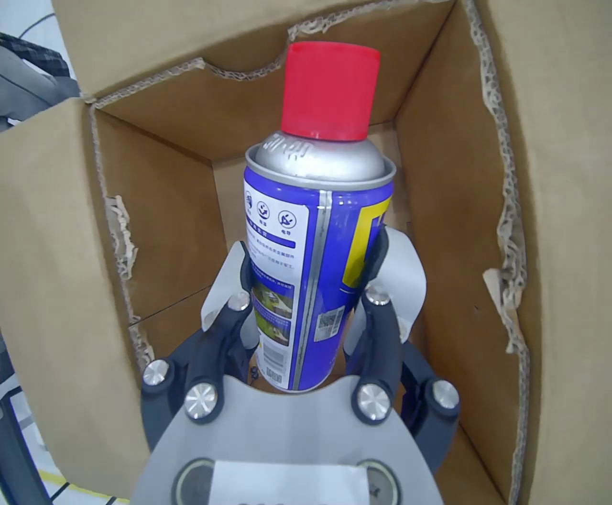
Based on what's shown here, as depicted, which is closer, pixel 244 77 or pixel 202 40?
pixel 202 40

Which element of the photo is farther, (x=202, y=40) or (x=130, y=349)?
(x=130, y=349)

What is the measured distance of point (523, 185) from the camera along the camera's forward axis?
9.6cm

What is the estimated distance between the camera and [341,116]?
0.08 m

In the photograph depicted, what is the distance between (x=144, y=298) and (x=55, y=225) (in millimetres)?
75

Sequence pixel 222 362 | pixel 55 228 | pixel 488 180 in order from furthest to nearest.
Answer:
pixel 55 228
pixel 488 180
pixel 222 362

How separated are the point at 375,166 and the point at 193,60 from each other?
125 mm

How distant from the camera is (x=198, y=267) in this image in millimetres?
221

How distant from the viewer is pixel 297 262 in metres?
0.09

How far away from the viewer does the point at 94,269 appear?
0.455 feet

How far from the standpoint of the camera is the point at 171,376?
6.7 cm

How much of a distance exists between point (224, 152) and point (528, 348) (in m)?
0.30

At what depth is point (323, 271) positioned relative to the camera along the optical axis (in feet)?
0.30

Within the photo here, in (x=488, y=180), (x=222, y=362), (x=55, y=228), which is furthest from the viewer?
(x=55, y=228)

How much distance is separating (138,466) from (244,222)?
23.6 cm

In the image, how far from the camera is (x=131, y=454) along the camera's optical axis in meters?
0.15

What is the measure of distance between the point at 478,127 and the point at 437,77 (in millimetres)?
51

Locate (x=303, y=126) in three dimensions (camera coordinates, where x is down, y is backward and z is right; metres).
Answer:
(-0.042, -0.080, 0.000)

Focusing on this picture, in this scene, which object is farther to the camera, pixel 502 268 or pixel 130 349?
pixel 130 349

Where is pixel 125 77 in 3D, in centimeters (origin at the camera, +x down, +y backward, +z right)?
(-10.1, -12.7, -10.8)

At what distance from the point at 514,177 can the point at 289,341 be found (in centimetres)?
13.4

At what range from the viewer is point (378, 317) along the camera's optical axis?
0.08 m

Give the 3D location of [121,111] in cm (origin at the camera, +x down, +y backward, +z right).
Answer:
(-9.0, -14.5, -12.4)
